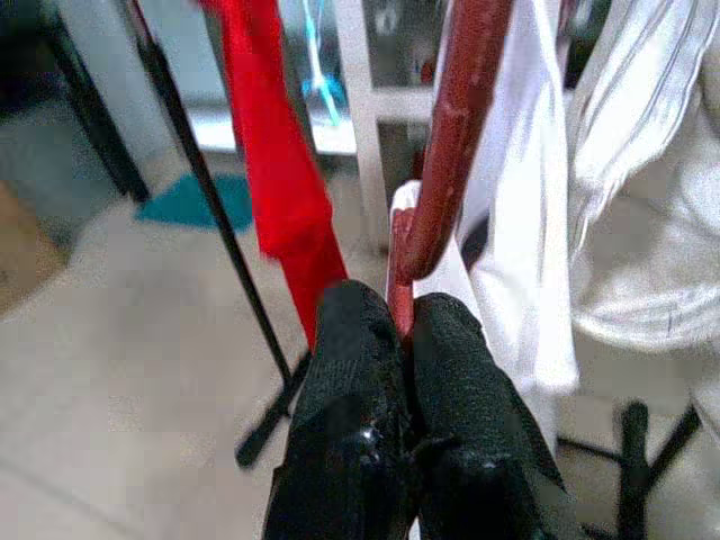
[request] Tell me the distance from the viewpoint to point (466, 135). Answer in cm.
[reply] 5.6
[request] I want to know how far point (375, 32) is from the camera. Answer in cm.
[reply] 91.3
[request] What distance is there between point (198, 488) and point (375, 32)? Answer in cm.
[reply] 95.4
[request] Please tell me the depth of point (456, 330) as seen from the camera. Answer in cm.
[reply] 7.5
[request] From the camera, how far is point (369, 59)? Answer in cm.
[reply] 92.1
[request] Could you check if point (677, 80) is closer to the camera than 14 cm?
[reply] no
